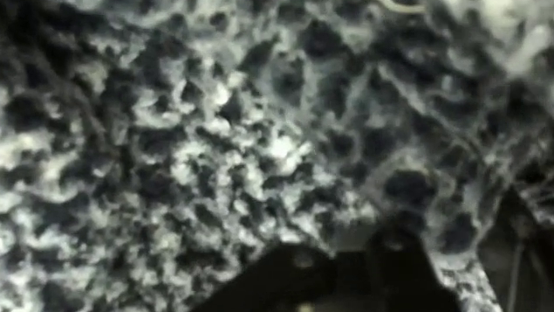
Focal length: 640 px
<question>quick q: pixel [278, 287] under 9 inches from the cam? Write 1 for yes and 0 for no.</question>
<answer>1</answer>
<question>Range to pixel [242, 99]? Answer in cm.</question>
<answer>15.8 centimeters.</answer>
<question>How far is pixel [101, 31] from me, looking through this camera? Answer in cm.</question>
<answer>14.9 centimeters.</answer>
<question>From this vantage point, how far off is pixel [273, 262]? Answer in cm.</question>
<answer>11.9 centimeters.</answer>
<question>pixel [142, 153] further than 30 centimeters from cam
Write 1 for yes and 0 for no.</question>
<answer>0</answer>
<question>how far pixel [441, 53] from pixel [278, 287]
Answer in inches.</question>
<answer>2.0 inches.</answer>
